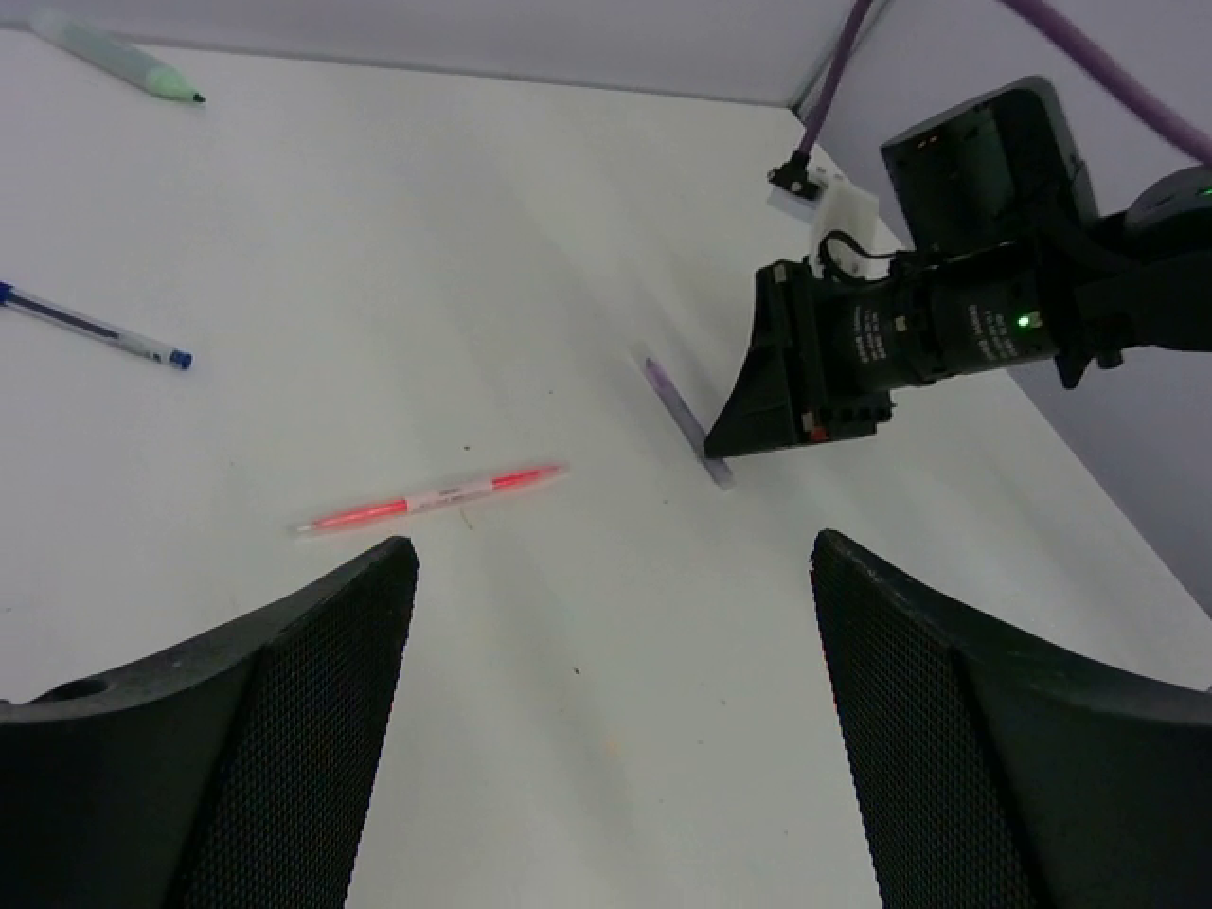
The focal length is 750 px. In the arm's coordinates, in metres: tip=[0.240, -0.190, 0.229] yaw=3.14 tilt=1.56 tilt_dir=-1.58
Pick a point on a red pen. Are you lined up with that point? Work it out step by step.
Red pen: pixel (485, 487)
Where the gripper would land if it went straight down: (405, 805)
Error right in the picture ~ 0.015 m
Error up in the picture ~ 0.162 m
Picture right, in the arm's axes = (cos(yaw), sin(yaw)) = (cos(3.14), sin(3.14)) = (-1.000, 0.002)
Picture up, in the arm's axes = (-sin(yaw), cos(yaw)) = (-0.002, -1.000)
Move = error right * picture right + error up * picture up = 0.015 * (-1.000, 0.002) + 0.162 * (-0.002, -1.000) = (-0.015, -0.162) m
Target = tip + move = (0.240, -0.190) + (-0.015, -0.162) = (0.225, -0.352) m
Distance to move = sqrt((-0.015)**2 + (-0.162)**2) = 0.163 m
Lined up (within 0.02 m)? 0.163 >= 0.02, so no
